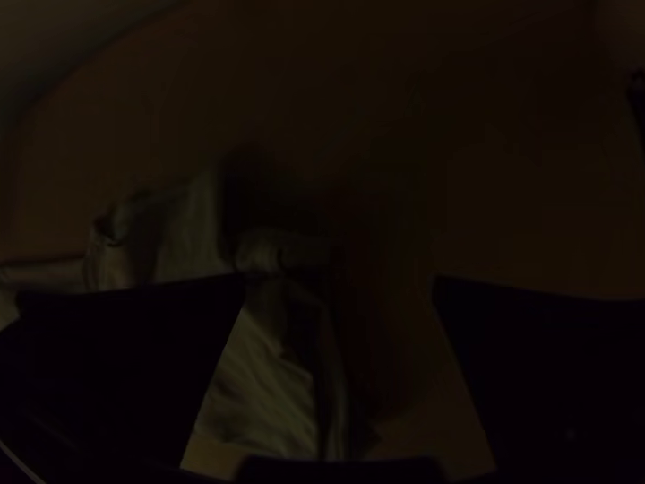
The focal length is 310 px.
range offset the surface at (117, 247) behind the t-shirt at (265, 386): 2.7 centimeters
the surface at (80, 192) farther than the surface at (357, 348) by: 3.1 centimeters
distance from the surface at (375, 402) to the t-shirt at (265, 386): 7.7 centimeters
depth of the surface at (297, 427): 17.3 centimeters
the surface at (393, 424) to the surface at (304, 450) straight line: 6.7 centimeters
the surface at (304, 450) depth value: 17.7 centimeters
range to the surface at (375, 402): 19.5 centimeters
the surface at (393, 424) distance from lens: 19.5 centimeters
